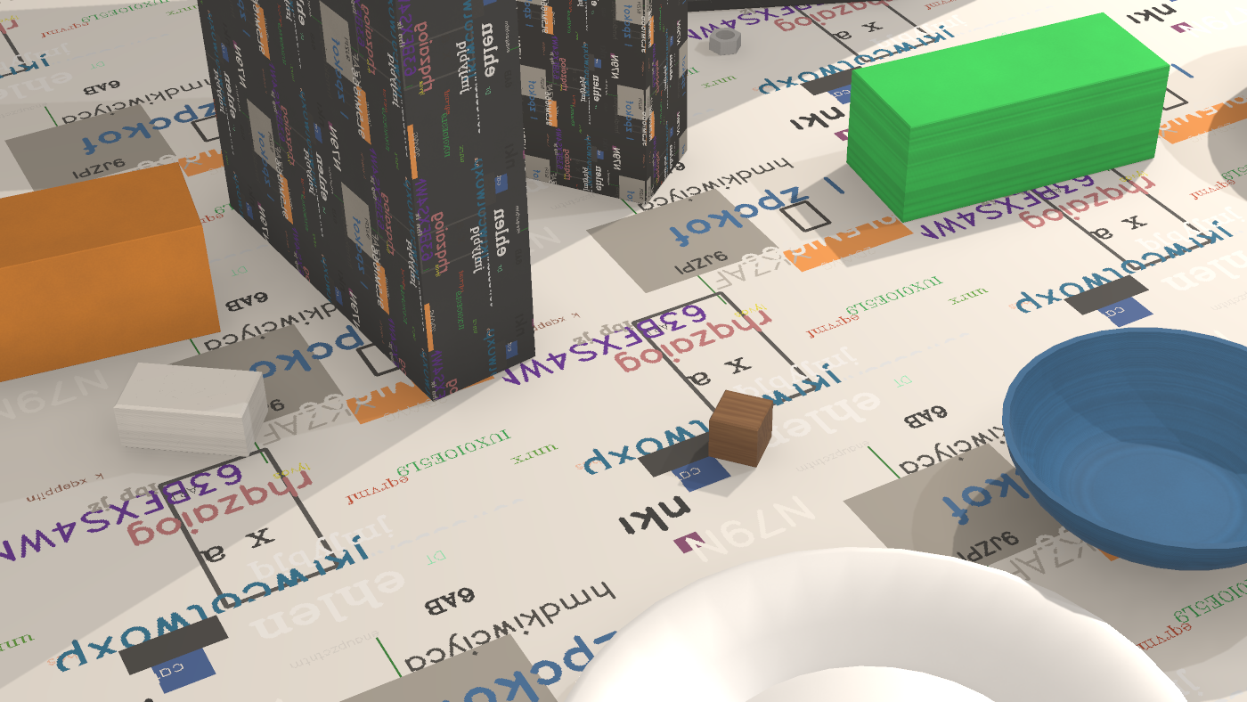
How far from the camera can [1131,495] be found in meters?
0.837

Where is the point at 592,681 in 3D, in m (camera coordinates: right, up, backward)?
(-0.011, -0.121, -0.743)

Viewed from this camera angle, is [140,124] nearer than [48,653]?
No

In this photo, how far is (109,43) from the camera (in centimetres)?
116.0

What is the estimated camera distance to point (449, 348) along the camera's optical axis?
34.92 inches

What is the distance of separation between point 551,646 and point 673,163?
34.2cm

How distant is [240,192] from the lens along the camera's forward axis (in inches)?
39.51

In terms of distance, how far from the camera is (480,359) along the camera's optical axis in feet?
2.960

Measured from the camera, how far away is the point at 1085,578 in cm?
80.5

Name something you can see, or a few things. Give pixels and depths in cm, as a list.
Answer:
- block (1005, 115): 98.9 cm

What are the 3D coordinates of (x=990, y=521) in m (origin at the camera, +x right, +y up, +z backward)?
(0.151, -0.070, -0.832)

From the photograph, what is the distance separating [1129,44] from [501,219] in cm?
36.4

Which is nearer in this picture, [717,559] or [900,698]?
[900,698]

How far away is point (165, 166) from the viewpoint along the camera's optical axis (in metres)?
0.944

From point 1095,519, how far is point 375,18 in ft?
1.119

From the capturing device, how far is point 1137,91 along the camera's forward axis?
101.4 centimetres

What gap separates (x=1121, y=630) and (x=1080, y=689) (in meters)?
0.049
